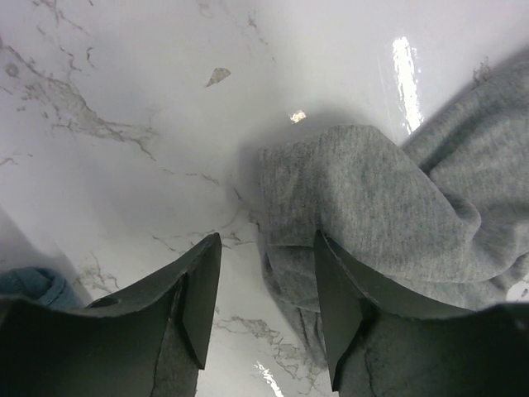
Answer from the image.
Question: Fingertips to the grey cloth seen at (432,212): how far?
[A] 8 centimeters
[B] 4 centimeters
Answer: [A] 8 centimeters

